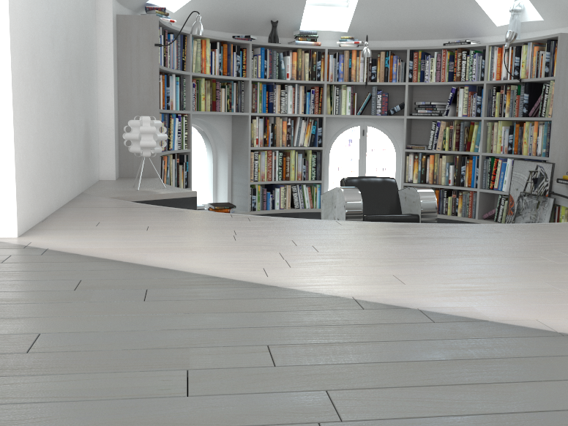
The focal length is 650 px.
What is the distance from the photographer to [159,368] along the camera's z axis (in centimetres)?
134

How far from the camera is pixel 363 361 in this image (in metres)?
1.40

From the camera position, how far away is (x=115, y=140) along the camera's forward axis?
5315mm

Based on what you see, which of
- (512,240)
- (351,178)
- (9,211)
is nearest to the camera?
(9,211)

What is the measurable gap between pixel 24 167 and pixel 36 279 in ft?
3.22

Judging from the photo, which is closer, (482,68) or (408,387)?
(408,387)

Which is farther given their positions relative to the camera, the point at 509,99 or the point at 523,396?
the point at 509,99

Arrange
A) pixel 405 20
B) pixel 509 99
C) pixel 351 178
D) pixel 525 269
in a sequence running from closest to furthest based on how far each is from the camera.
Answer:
1. pixel 525 269
2. pixel 351 178
3. pixel 509 99
4. pixel 405 20

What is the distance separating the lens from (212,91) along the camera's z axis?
6.89m

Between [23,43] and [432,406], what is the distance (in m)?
2.46

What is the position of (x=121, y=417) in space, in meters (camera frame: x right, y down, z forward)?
(-0.28, 0.35, 1.12)

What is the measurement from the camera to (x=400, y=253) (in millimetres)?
2571

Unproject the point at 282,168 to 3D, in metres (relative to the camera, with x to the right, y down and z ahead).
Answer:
(-0.01, -0.52, 7.57)

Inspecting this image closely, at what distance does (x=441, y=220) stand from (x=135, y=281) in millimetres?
5798

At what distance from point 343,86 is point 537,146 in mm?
2291

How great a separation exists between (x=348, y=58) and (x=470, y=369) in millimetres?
6491

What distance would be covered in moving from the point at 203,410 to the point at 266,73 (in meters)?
6.44

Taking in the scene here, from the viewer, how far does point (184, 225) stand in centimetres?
316

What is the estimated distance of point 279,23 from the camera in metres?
7.40

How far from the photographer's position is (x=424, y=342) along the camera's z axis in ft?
5.05

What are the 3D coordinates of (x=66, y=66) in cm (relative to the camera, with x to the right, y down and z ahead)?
(-130, -88, 389)

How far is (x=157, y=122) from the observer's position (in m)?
4.62

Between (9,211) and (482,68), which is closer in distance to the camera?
(9,211)
